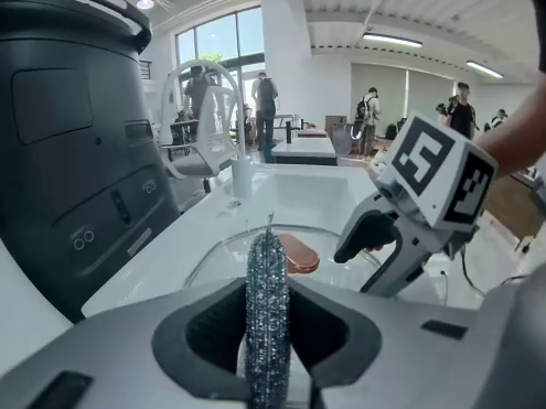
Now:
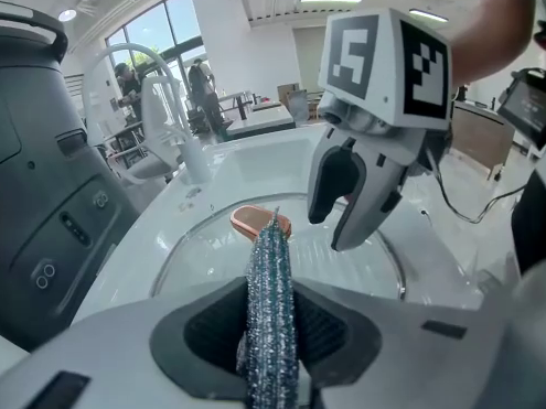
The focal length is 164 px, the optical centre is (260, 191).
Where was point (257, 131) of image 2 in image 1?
[300, 159]
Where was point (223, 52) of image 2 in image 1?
[282, 73]
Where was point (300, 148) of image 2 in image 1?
[338, 187]
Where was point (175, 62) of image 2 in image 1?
[235, 72]
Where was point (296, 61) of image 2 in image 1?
[348, 94]
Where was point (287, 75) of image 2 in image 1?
[337, 107]
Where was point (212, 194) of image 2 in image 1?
[249, 210]
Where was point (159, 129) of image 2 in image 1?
[210, 134]
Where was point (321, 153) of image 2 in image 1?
[363, 210]
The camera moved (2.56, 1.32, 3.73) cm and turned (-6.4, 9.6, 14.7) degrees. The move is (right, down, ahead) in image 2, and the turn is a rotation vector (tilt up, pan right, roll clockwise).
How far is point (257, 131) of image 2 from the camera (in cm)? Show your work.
Same point in image 1: (300, 159)
Lens distortion: small
Corrected for the turn = (300, 159) rotated by (6.4, -9.6, -14.7) degrees = (261, 135)
Parallax in x = 261 - 257 = 4 px, too small to triangulate
Estimated depth ≈ 101.7 cm
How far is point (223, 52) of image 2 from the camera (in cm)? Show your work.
Same point in image 1: (282, 73)
Lens distortion: too large to triangulate
Estimated depth ≈ 360.7 cm
